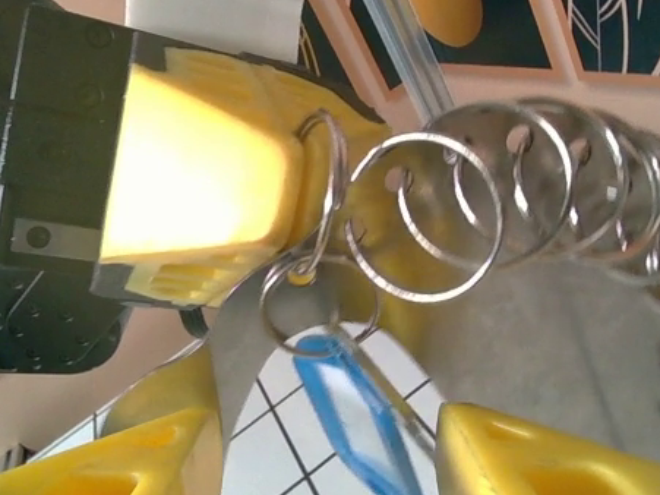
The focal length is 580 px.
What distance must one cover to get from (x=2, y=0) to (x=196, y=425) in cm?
18.8

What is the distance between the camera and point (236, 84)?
105 millimetres

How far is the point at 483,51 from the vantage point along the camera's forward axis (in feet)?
2.197

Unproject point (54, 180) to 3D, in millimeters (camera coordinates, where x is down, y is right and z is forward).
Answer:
(-17, -71, 145)

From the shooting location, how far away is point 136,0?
14.5cm

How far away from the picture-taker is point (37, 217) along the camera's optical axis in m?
0.149

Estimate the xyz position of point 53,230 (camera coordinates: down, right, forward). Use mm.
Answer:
(-4, -73, 150)

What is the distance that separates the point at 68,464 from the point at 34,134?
0.097 m

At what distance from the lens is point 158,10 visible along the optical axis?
0.147 m

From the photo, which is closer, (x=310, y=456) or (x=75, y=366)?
(x=75, y=366)

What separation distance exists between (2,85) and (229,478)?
0.422m

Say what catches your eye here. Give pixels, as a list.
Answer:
- blue-tagged keys [354,429]

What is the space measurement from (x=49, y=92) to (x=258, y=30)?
0.185ft

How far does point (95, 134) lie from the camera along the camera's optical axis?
0.145 meters

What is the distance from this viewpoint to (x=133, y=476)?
0.070 m

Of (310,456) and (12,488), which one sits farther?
(310,456)

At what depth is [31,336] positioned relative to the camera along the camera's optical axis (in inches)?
9.38

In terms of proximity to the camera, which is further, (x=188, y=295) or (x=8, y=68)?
(x=8, y=68)
